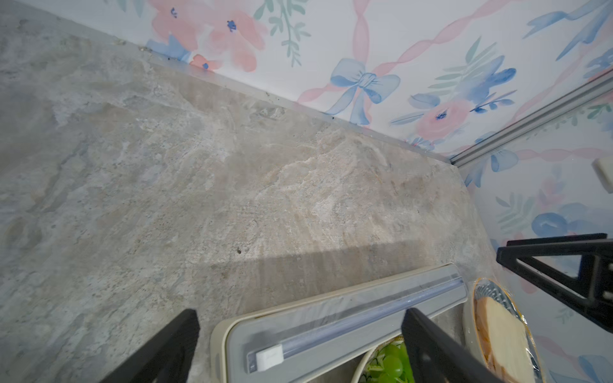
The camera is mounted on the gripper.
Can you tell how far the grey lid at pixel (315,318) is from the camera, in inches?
approx. 7.3 inches
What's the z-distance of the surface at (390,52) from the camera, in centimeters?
approx. 35.6 centimeters
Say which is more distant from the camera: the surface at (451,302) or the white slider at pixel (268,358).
the surface at (451,302)
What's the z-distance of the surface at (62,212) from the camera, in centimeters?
approx. 17.5 centimeters
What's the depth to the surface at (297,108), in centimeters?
approx. 38.3 centimeters
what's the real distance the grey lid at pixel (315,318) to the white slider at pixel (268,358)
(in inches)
approx. 1.9 inches
